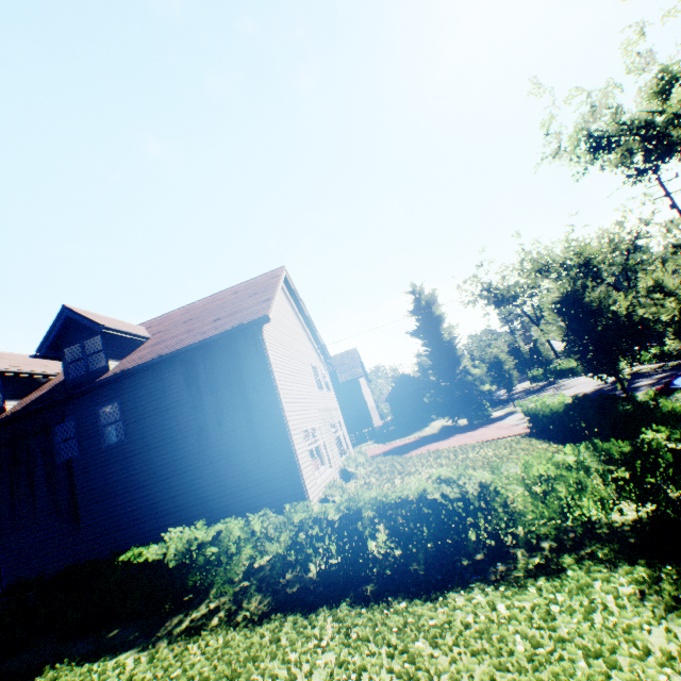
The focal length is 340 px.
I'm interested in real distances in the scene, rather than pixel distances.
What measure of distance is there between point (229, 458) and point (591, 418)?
43.5 ft

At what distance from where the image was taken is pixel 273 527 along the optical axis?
7.20 meters

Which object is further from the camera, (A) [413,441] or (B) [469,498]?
(A) [413,441]

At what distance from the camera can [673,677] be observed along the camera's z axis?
11.0 ft

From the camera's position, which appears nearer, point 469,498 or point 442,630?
point 442,630

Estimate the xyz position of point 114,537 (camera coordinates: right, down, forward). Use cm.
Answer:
(-801, 699, 1206)

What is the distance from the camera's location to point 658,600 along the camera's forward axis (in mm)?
4402

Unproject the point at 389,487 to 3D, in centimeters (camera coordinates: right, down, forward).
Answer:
(181, 540, 1248)

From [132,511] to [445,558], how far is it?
1114 centimetres

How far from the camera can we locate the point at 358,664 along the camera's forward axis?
4504 mm

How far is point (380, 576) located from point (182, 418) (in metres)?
8.84

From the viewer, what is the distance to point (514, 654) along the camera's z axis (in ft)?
13.2

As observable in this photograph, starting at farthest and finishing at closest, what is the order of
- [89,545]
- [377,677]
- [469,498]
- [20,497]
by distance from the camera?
[20,497]
[89,545]
[469,498]
[377,677]

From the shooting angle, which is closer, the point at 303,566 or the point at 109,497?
the point at 303,566

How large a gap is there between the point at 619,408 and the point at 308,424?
1083cm

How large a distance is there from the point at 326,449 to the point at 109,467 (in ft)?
27.4

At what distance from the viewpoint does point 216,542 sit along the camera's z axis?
8.27m

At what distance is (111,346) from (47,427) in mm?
3841

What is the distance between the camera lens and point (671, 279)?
25.3 meters

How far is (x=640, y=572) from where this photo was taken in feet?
16.5

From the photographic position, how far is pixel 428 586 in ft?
19.1

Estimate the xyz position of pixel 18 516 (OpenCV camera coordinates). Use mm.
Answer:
(-12193, 6671, 12898)

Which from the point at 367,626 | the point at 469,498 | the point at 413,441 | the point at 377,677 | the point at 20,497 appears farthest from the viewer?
the point at 413,441
